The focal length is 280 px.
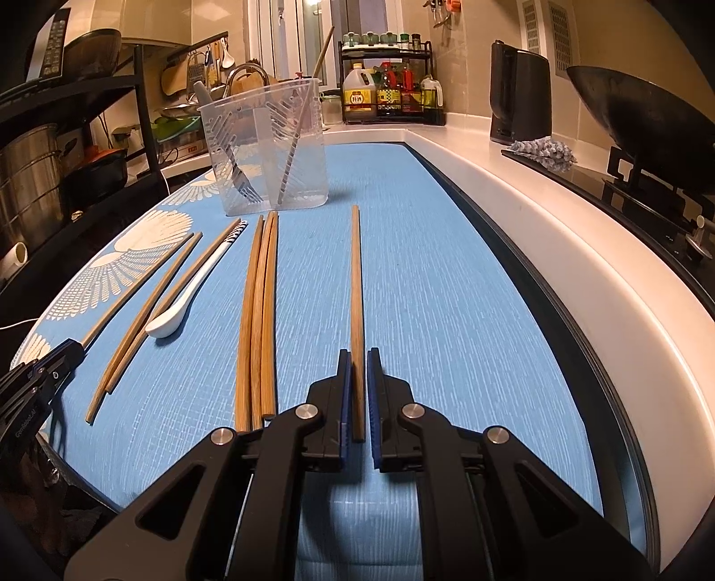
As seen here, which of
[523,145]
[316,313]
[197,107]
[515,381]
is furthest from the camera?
[197,107]

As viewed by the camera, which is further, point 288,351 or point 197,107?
point 197,107

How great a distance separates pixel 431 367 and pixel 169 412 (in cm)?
13.6

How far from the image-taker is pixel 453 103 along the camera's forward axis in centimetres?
78.6

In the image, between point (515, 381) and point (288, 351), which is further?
point (288, 351)

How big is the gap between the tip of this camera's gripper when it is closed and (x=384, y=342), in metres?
0.021

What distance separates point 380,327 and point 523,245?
0.122 m

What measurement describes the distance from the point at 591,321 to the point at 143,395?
0.244 metres

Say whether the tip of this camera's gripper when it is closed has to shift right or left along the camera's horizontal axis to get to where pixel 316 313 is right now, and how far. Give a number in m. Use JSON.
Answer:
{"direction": "left", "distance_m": 0.025}

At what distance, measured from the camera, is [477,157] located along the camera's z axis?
287 mm

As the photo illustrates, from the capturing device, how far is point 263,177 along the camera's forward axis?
297 mm

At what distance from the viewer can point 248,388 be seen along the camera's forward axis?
11.8cm

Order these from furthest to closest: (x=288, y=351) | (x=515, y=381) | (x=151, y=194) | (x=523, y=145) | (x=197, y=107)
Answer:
(x=197, y=107) → (x=151, y=194) → (x=523, y=145) → (x=288, y=351) → (x=515, y=381)

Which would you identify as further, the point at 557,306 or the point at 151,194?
the point at 151,194

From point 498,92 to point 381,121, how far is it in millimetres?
658

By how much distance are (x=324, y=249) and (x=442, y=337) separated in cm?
12.6

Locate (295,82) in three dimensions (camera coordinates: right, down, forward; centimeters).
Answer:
(-6.5, -22.0, 22.0)

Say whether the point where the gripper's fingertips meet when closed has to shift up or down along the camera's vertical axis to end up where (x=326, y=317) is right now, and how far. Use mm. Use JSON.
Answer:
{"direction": "up", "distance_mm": 22}

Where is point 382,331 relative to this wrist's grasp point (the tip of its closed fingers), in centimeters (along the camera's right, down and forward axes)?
(1.3, -1.5, 1.9)

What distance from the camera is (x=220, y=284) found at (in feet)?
0.627

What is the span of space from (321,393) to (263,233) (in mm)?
194

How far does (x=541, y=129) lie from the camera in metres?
0.416

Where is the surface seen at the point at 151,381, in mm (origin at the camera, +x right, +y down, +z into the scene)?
(-119, 51, 120)

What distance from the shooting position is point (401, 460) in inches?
2.53

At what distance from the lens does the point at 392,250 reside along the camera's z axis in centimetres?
21.6

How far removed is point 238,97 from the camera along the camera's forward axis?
229mm

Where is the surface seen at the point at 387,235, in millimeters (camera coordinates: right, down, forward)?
(27, -50, 237)
